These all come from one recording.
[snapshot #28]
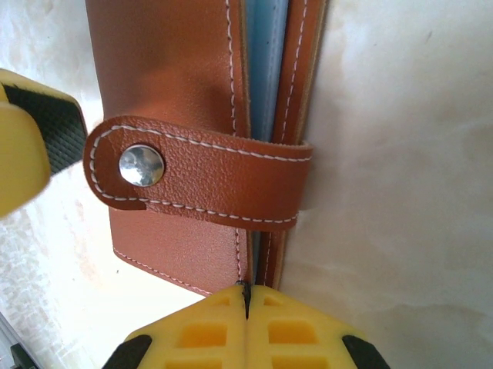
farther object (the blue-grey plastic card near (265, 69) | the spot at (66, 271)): the spot at (66, 271)
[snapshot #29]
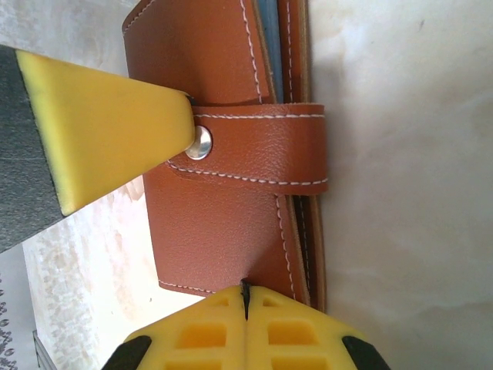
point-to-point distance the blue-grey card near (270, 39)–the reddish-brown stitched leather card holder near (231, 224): 5.3 cm
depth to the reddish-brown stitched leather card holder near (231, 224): 9.2 cm
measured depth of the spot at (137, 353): 5.8 cm
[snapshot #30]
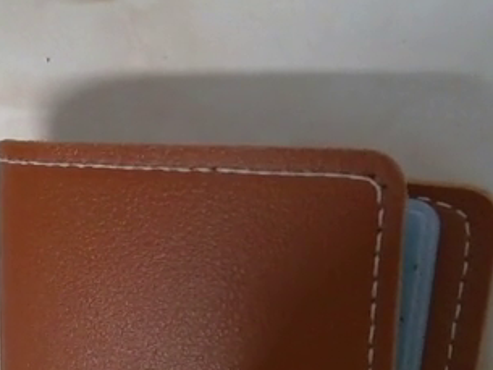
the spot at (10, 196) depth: 10.5 cm
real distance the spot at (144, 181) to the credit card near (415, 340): 4.4 cm
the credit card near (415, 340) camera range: 8.5 cm
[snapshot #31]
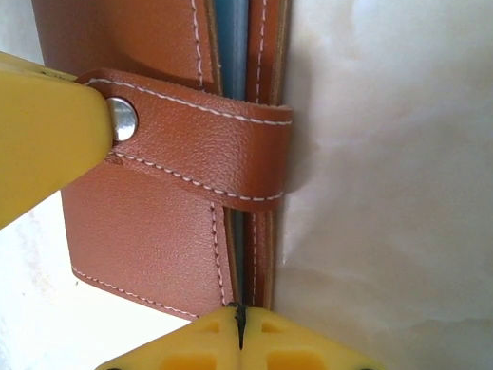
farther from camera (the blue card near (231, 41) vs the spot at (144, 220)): the spot at (144, 220)
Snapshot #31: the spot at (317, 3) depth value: 7.3 cm
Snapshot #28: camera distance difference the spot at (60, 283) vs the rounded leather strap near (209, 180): 18.1 cm
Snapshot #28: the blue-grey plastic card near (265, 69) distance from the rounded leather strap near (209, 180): 3.2 cm
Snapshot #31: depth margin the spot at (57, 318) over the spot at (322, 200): 11.5 cm
